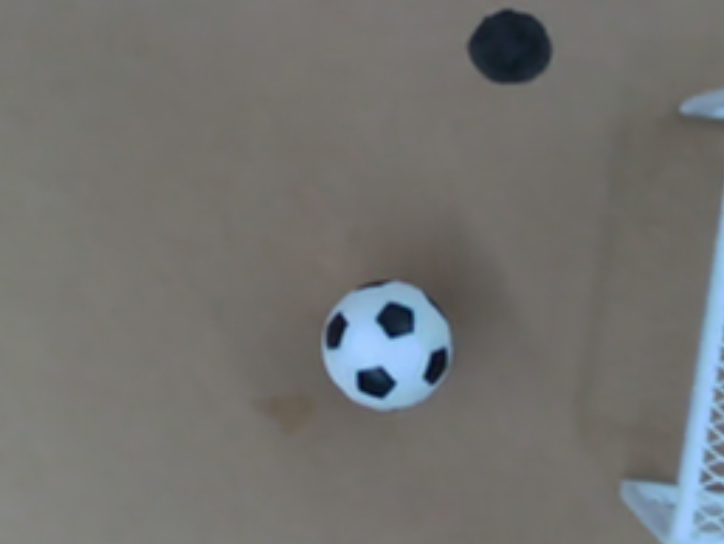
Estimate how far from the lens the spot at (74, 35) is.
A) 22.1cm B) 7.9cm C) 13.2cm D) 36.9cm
D) 36.9cm
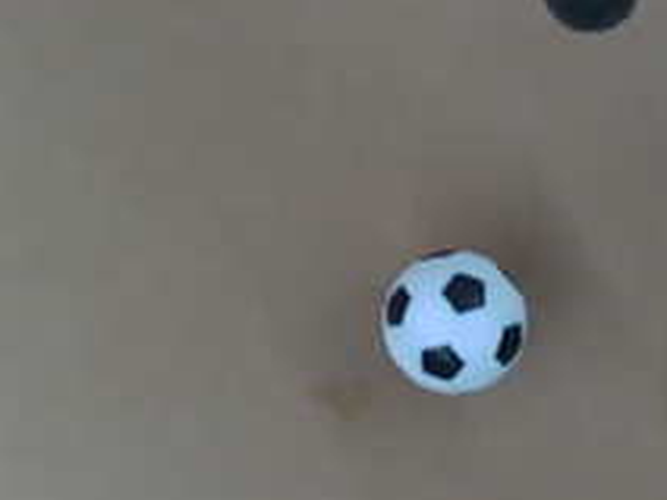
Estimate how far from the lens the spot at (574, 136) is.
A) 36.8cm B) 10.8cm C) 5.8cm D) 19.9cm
A) 36.8cm
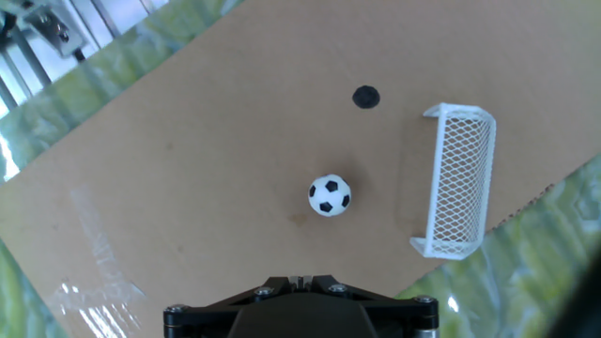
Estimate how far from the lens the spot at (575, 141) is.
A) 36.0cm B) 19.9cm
A) 36.0cm
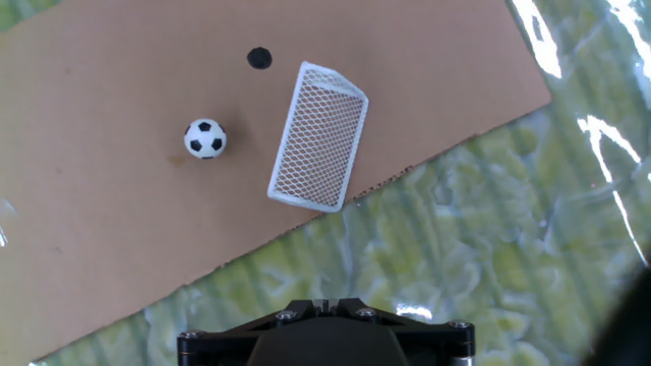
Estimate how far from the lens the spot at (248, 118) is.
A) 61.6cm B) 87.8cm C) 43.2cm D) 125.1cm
C) 43.2cm
